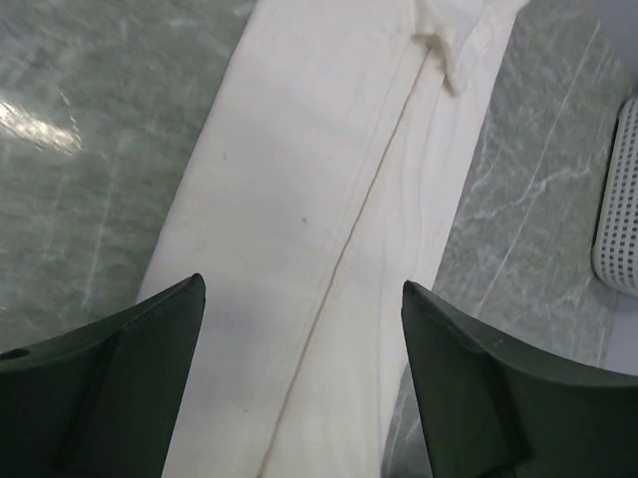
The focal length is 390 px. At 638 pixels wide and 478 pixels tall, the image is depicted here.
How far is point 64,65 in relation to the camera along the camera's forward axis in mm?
195

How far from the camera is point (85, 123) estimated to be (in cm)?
20.3

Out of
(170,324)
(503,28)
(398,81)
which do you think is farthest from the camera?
(503,28)

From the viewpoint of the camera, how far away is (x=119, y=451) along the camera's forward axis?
88 millimetres

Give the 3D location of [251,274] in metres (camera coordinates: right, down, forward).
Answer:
(-0.045, 0.022, 0.267)

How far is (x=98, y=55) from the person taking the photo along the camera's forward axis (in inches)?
8.00

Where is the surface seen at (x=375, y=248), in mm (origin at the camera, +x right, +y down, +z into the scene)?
(49, 6, 331)

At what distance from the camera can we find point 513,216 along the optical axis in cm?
45.9

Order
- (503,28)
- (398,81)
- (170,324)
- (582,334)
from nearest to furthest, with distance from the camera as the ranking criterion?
(170,324) → (398,81) → (503,28) → (582,334)

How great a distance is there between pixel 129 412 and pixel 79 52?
0.626 feet

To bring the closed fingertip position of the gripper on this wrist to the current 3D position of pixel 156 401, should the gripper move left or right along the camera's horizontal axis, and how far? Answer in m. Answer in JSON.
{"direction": "left", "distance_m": 0.039}

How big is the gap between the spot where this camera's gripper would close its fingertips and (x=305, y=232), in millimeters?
142

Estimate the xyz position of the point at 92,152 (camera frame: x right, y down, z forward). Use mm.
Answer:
(-120, -47, 206)

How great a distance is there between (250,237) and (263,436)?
0.484 feet

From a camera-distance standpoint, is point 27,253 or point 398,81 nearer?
point 27,253

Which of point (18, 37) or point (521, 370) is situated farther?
point (18, 37)

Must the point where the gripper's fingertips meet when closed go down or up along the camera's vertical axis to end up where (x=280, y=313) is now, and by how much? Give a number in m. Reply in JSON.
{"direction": "down", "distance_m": 0.034}

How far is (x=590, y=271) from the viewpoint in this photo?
60.9 centimetres

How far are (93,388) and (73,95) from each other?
17.9 cm

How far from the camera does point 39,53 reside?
7.44 inches

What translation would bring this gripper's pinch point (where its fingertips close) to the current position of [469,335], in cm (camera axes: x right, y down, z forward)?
(4.2, 0.5, -5.7)

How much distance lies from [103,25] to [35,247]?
0.397 feet

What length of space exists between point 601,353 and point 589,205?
10.83 inches

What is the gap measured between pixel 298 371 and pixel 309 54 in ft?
0.770

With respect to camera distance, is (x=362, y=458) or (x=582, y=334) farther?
(x=582, y=334)

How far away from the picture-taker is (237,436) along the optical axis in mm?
272

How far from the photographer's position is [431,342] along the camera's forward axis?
11.1 cm
